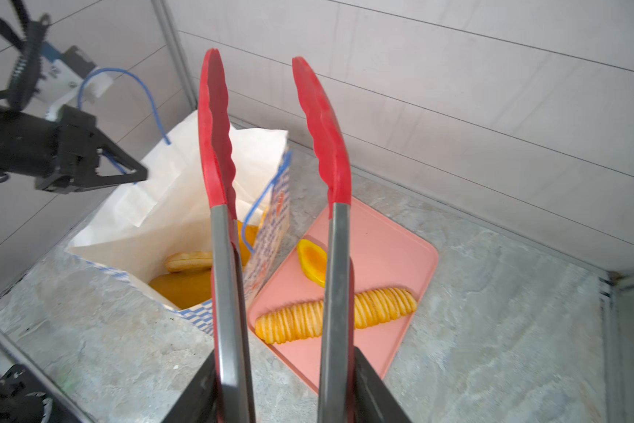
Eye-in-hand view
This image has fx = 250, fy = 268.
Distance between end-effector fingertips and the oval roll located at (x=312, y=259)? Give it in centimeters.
Roughly 42.1 cm.
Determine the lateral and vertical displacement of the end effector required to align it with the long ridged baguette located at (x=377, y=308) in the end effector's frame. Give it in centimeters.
It's 17.3 cm right and 27.1 cm down.
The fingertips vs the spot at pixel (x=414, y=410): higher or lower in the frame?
In the frame, the fingertips appear higher than the spot at pixel (x=414, y=410).
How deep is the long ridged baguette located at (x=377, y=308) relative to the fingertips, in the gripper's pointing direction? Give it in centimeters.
It's 29.0 cm.
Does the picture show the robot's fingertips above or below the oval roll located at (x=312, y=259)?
The robot's fingertips appear below the oval roll located at (x=312, y=259) in the picture.
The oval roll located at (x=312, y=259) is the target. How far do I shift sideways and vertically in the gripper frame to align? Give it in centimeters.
The gripper should go 5.1 cm right and 21.5 cm down.
